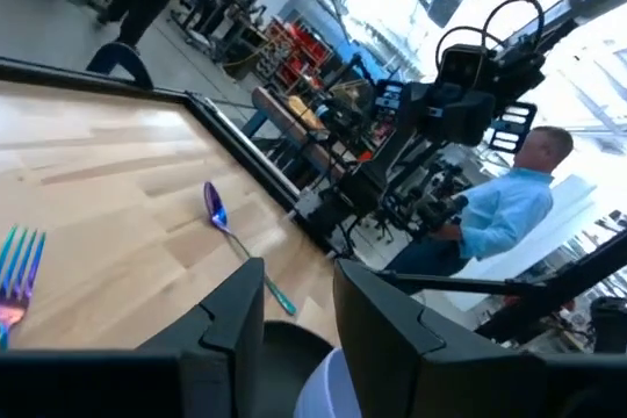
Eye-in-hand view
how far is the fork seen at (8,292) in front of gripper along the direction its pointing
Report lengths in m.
approx. 0.109 m
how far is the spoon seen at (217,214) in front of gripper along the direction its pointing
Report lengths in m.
approx. 0.375 m
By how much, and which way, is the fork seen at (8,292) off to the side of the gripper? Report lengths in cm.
left: 17.8 cm
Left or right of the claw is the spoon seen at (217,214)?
left
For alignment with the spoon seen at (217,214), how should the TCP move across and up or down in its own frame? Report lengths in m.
left: 0.082 m; down: 0.119 m
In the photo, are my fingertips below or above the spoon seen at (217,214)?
below
